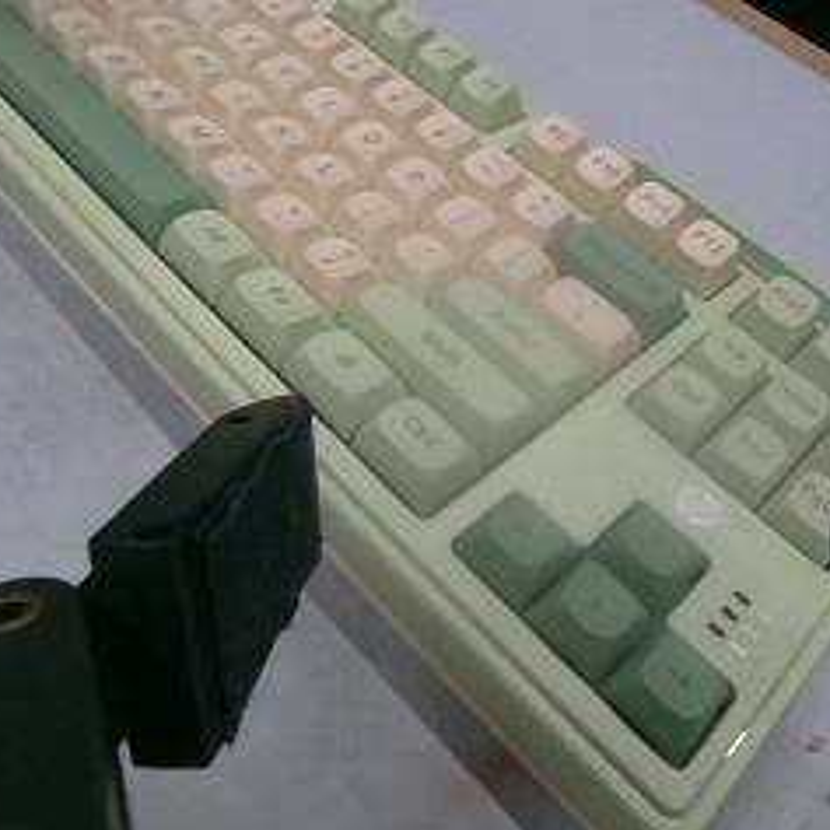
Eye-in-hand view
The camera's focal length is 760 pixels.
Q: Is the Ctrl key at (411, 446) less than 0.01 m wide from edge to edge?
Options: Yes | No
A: No
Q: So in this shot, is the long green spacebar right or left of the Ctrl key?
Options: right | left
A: left
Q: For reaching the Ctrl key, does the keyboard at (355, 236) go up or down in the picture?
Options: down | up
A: down
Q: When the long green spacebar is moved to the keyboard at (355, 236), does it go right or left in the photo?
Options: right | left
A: right
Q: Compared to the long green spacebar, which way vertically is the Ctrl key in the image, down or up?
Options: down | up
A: down
